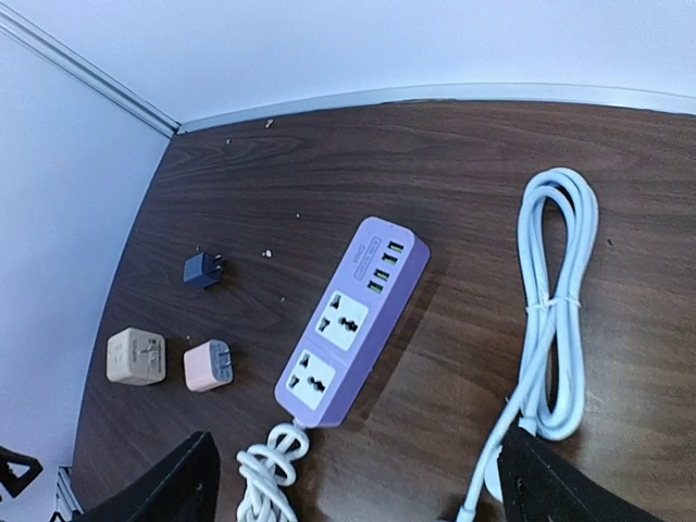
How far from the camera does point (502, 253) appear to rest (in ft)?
0.813

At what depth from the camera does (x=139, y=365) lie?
1.168ft

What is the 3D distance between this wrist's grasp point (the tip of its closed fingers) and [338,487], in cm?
19.7

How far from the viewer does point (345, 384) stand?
247mm

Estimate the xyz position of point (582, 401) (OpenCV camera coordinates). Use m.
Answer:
(0.128, 0.080, 0.168)

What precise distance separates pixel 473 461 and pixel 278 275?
23.4 centimetres

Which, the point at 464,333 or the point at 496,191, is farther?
the point at 496,191

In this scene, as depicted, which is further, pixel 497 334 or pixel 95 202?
pixel 95 202

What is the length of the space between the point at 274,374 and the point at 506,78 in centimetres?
33.7

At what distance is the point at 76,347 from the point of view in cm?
51.6

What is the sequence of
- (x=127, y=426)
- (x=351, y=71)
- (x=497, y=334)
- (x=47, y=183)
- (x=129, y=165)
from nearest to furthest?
(x=497, y=334), (x=351, y=71), (x=127, y=426), (x=47, y=183), (x=129, y=165)

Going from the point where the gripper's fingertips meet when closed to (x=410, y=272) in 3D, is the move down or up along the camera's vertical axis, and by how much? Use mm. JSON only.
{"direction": "up", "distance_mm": 45}

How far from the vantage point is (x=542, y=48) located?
9.58 inches

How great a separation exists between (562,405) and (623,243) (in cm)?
12.0

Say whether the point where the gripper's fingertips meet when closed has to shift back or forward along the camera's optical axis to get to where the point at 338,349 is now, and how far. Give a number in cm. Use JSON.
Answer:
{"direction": "forward", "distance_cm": 16.1}

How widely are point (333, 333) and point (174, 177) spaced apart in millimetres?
421

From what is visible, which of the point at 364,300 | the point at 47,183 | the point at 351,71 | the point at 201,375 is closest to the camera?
the point at 364,300

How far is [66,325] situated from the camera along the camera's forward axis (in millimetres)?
504

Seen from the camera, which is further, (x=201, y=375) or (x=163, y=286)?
(x=163, y=286)

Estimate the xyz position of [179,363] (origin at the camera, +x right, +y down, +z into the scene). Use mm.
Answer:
(-198, 120, 380)

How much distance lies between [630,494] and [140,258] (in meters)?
0.630

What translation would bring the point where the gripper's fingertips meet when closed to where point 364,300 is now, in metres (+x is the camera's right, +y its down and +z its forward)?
(0.006, -0.025, 0.163)

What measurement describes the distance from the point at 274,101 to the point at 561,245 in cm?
39.2

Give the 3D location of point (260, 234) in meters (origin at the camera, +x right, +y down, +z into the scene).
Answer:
(-0.097, -0.025, 0.377)

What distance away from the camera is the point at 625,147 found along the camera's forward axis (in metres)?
0.220

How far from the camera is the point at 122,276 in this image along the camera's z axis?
0.522 metres

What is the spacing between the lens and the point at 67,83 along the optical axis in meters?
0.455
